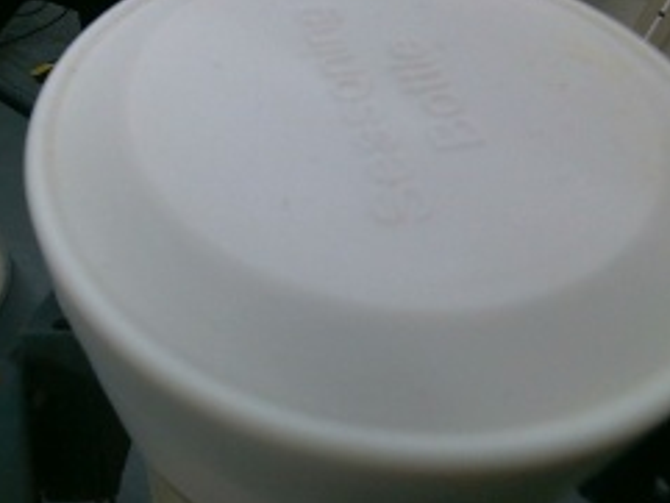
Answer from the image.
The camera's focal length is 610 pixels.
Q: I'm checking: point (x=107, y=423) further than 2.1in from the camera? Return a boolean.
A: true
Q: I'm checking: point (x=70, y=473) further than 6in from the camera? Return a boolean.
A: false
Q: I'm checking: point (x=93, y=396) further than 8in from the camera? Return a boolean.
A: false
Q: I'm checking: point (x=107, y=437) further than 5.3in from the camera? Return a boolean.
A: false
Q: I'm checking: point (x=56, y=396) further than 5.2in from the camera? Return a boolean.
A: false
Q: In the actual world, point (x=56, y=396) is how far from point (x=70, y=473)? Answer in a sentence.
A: The distance from point (x=56, y=396) to point (x=70, y=473) is 0.5in.
